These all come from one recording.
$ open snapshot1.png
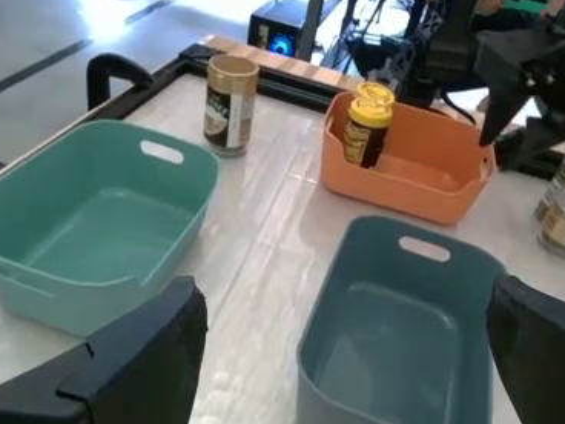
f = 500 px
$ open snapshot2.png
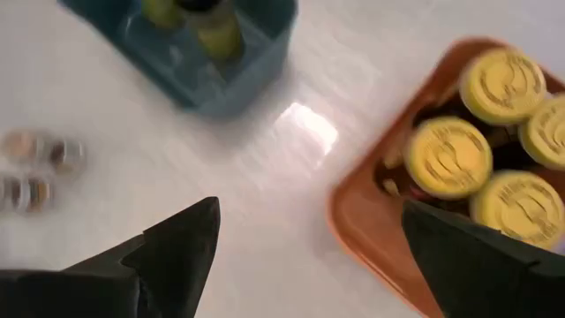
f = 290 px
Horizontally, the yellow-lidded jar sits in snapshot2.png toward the right.
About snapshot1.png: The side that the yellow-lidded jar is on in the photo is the right.
